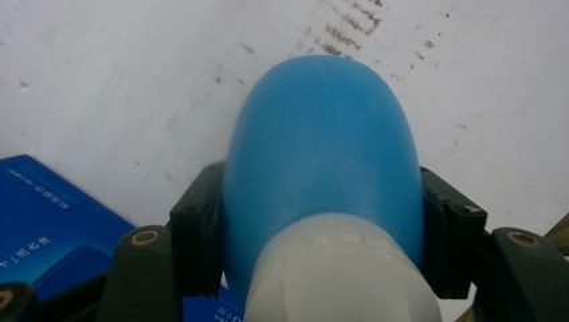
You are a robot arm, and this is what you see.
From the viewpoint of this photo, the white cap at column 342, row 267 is 0.05 metres away.
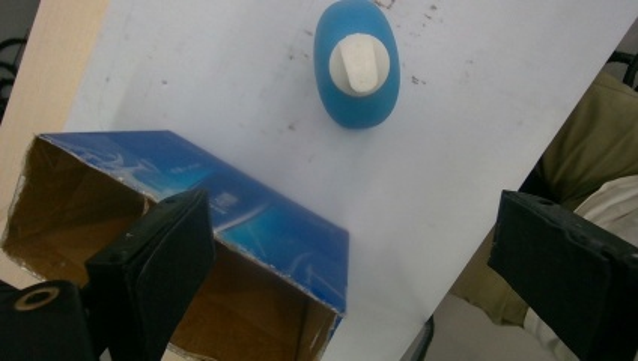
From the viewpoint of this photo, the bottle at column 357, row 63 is 0.17 metres away.
